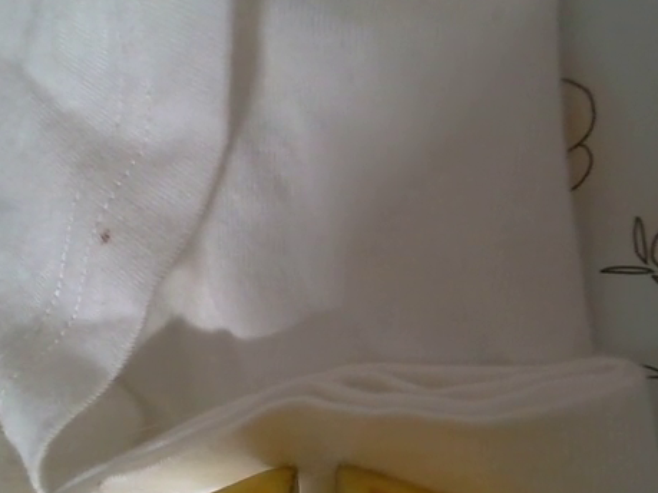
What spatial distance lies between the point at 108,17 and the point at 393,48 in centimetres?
4.4

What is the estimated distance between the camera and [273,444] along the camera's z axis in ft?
0.265

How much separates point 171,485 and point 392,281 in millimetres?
47

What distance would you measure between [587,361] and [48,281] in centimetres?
8.2

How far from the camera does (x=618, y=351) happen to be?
0.067m

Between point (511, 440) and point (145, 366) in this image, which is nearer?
point (511, 440)

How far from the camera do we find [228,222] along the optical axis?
0.277ft

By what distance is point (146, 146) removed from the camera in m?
0.083

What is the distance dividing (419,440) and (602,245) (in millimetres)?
33

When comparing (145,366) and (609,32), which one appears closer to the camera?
(609,32)

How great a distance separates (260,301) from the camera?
8.6 centimetres

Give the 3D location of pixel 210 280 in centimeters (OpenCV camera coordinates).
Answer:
(-1.9, 0.5, 8.9)

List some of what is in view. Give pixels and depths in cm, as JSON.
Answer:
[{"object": "shirt", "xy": [394, 151], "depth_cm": 7.2}]

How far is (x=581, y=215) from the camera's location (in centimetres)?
6.5

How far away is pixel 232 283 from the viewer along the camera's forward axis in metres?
0.087

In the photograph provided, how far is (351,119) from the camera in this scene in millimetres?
74

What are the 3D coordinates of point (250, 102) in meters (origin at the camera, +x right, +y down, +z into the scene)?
(-0.011, -0.020, 0.078)
